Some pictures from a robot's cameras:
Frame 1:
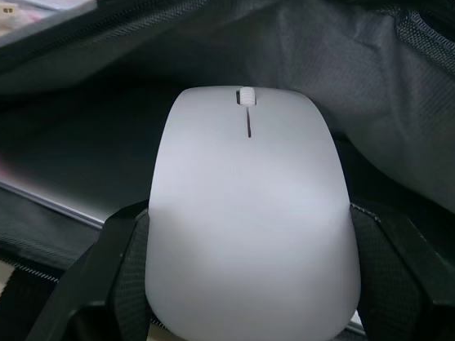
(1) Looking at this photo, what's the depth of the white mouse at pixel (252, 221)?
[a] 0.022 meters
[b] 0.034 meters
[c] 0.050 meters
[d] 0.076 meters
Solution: [d]
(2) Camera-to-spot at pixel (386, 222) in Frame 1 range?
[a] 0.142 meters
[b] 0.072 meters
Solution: [b]
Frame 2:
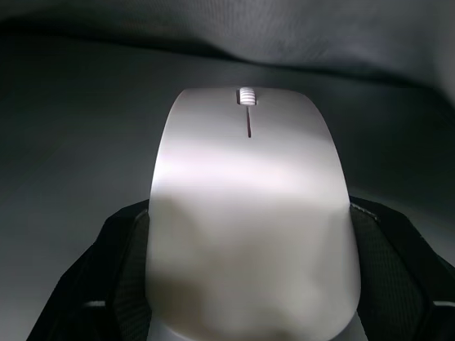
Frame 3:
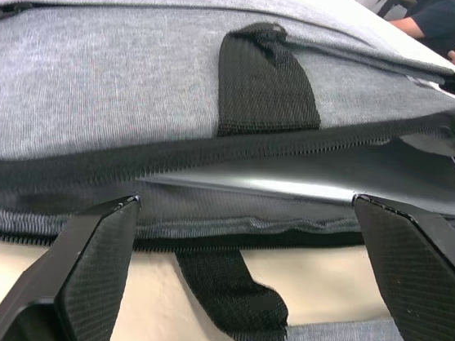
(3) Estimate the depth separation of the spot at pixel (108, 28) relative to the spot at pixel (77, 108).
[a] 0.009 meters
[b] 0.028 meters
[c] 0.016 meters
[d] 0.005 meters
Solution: [b]
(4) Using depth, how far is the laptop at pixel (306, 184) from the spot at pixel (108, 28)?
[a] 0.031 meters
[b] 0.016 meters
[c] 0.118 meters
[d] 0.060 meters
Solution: [c]
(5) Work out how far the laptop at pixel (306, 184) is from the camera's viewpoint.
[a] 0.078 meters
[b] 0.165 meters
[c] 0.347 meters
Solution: [b]
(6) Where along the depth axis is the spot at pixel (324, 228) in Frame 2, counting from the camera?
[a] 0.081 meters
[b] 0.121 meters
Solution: [a]
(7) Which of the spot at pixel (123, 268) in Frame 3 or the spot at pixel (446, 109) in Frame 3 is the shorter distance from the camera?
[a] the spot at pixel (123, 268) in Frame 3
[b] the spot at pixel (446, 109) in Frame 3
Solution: [a]
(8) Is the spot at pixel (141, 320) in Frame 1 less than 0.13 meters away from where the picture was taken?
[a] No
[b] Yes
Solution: [b]
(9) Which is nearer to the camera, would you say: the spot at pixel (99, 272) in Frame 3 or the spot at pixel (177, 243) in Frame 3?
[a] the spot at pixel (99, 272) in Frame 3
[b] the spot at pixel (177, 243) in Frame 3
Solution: [a]
